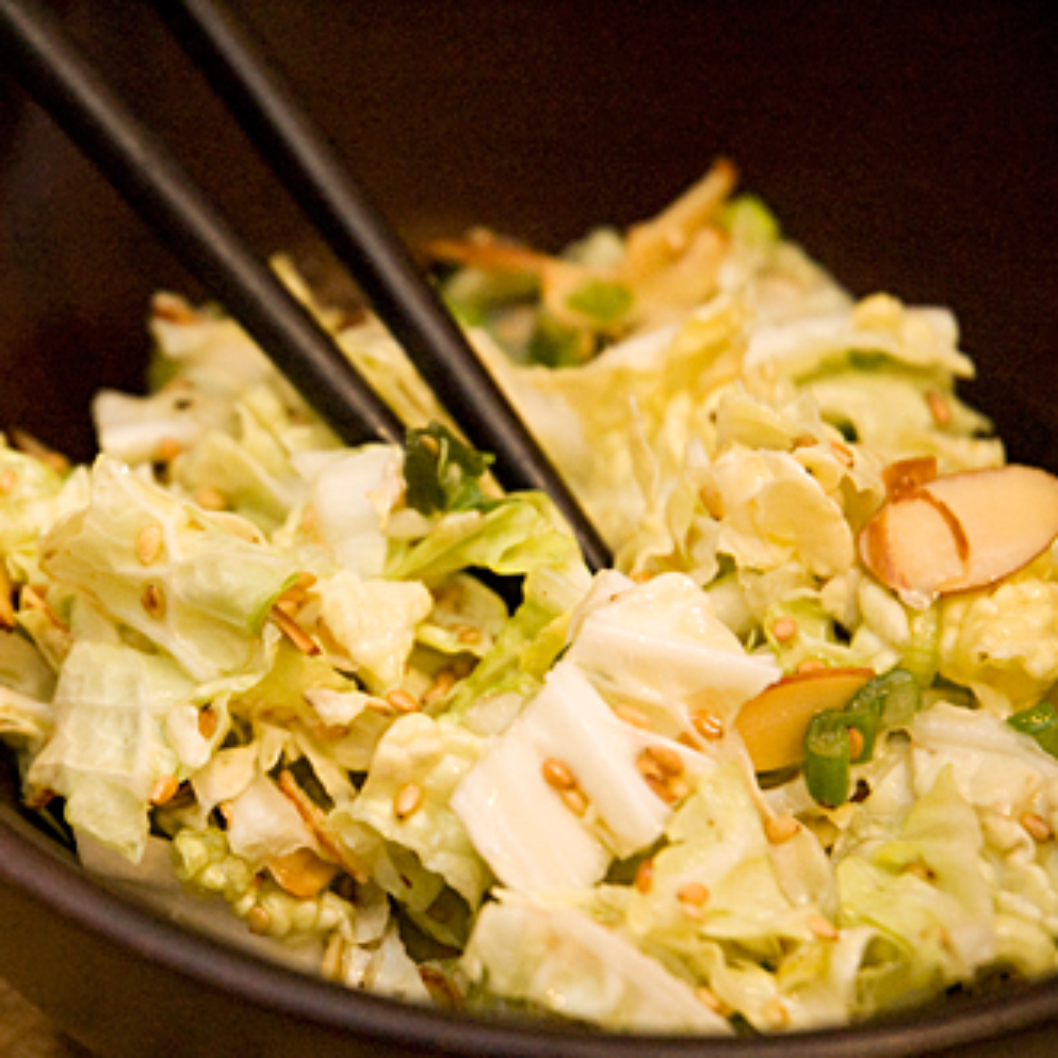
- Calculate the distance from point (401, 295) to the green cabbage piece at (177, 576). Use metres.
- approx 0.055 m
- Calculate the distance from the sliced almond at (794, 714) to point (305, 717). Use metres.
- approx 0.054 m
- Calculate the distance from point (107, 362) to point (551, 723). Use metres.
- approx 0.104 m
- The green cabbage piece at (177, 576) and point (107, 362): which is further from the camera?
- The farther one is point (107, 362).
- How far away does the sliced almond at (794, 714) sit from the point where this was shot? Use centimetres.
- The depth is 24.8 cm.
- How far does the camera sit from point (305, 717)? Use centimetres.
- That's 25.2 cm.
